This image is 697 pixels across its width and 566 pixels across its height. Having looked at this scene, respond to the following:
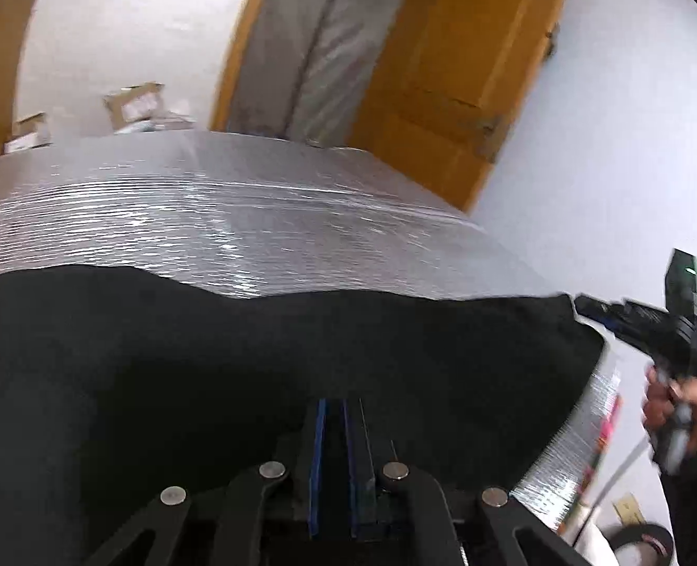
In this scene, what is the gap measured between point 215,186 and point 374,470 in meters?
0.319

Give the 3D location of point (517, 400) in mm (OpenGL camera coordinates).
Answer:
(110, -72, -176)

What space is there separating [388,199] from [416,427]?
0.367 meters

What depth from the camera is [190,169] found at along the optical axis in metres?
0.335

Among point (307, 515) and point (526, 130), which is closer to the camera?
point (307, 515)

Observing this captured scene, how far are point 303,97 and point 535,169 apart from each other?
4.021 ft

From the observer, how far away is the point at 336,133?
1778mm

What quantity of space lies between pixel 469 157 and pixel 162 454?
1195 mm

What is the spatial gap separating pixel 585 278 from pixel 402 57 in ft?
4.407

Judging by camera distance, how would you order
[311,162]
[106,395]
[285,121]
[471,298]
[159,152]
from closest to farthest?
[106,395] → [471,298] → [159,152] → [311,162] → [285,121]

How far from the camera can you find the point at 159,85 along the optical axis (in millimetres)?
904

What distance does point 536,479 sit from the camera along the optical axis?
0.463 feet

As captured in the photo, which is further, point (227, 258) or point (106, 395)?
point (227, 258)

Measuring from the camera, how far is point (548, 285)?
16.61 inches

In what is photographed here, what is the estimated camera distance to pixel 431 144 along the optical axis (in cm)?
120.3

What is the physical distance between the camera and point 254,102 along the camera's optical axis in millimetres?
1437

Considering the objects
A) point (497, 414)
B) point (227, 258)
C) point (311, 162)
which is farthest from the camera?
point (311, 162)

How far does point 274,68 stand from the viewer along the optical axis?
1.359m

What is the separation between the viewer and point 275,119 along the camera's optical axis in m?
1.562

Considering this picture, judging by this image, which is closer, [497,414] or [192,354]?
[192,354]

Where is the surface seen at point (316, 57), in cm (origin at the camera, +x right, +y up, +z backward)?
(-15.3, 123.4, -141.7)

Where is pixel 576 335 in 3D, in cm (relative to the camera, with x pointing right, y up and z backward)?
(27.4, -5.4, -31.0)

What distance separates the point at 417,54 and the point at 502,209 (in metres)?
0.870
